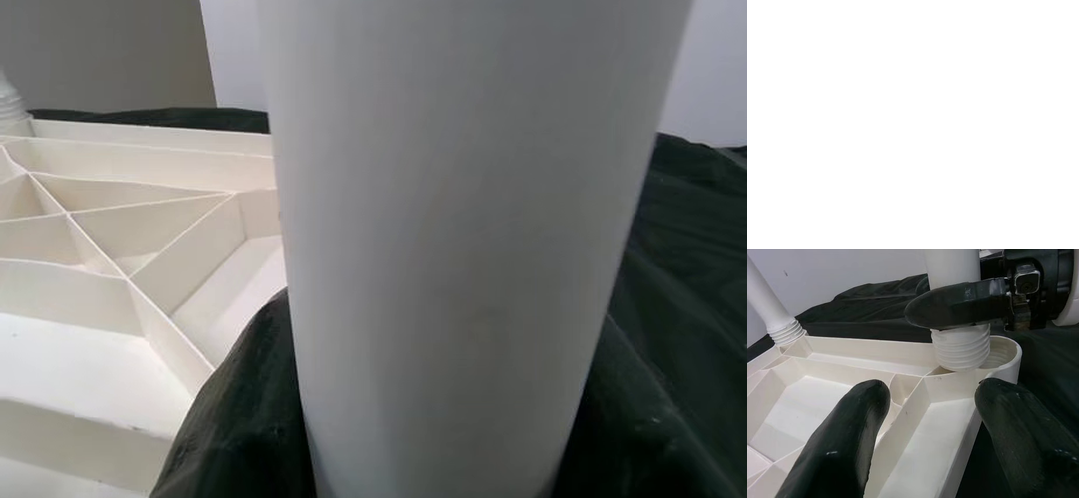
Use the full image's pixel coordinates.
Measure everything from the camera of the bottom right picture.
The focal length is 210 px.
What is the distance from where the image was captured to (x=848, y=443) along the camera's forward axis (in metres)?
0.059

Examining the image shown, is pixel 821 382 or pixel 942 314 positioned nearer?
pixel 942 314

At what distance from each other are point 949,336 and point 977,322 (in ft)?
0.074

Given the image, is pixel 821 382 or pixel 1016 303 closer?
pixel 1016 303

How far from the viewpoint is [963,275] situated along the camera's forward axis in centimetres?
11.6

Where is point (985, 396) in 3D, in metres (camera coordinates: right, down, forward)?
(0.029, 0.010, 0.087)

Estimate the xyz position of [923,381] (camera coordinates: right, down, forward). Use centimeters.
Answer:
(0.8, 0.7, 18.6)

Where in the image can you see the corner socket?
(1003, 352)

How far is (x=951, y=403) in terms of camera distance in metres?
0.186

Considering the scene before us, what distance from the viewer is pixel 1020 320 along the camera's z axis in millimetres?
123

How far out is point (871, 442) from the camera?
0.242 ft

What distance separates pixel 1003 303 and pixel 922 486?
123 millimetres

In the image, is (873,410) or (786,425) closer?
(873,410)

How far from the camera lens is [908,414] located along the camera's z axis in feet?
0.564

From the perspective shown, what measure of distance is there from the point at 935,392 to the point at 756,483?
0.488 feet

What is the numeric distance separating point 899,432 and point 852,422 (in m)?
0.100

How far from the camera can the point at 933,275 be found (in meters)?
0.121

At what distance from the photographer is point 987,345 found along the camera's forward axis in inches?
5.87
